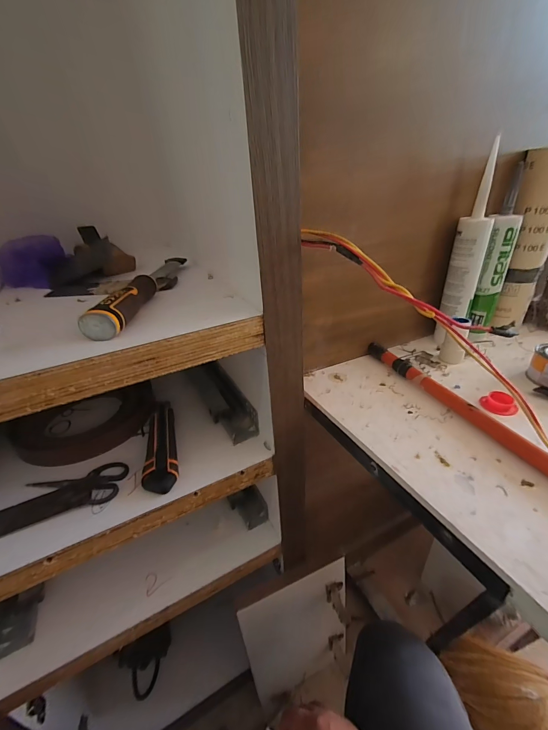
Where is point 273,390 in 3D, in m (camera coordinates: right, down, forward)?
(0.000, 0.033, 0.406)

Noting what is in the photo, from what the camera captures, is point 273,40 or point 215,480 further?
point 215,480

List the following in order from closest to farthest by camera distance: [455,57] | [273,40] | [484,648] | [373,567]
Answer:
[273,40], [455,57], [484,648], [373,567]

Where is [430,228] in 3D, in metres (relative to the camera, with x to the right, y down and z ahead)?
(0.253, -0.220, 0.521)

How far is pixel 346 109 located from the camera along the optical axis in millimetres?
385

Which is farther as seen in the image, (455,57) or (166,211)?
(166,211)

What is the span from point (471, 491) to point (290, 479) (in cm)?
24.7

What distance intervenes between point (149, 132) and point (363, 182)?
0.463m

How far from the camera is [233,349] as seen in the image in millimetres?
354

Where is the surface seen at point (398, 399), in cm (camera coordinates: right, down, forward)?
(17.9, 5.0, 46.3)

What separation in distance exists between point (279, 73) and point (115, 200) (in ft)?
1.723

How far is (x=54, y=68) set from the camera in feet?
1.848

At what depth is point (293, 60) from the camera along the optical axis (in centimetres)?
25.9

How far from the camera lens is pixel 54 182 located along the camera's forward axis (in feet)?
2.003

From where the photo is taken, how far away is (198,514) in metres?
0.622

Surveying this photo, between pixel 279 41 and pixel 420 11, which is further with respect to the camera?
pixel 420 11

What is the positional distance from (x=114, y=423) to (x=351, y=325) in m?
0.426

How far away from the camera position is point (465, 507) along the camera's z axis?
0.309 metres

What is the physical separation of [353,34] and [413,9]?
0.305 feet

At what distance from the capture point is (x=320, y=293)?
1.587ft

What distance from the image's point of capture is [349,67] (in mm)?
364

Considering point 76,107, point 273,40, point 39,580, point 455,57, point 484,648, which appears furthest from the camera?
point 484,648

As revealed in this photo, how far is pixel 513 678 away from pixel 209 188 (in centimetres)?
107.2
